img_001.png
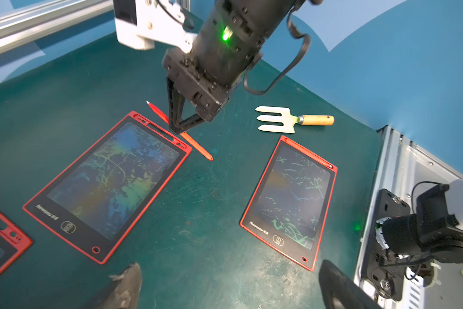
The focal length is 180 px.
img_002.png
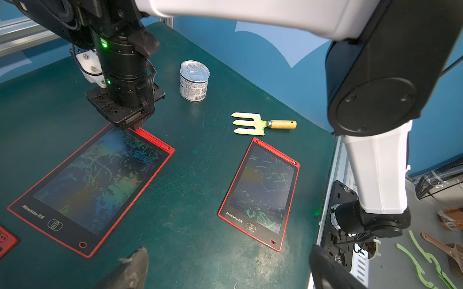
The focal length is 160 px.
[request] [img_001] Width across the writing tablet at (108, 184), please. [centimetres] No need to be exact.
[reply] 14 centimeters
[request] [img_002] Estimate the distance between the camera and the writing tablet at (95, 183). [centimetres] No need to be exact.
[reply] 29 centimeters
